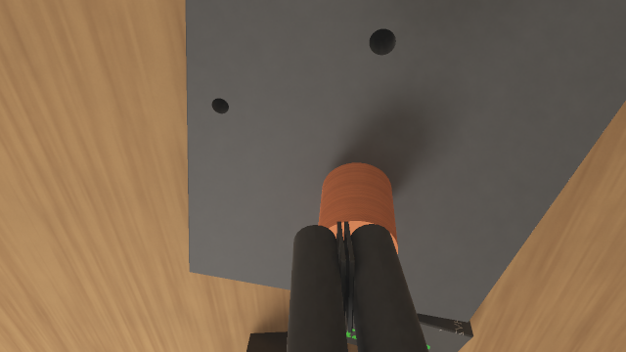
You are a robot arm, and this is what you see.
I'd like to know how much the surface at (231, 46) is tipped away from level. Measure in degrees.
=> 0 degrees
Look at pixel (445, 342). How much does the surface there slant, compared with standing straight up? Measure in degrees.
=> 90 degrees
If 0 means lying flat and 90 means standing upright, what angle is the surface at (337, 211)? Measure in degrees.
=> 90 degrees
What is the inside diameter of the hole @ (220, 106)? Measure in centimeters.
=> 0.7 cm
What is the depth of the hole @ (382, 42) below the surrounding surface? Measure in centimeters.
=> 1.6 cm
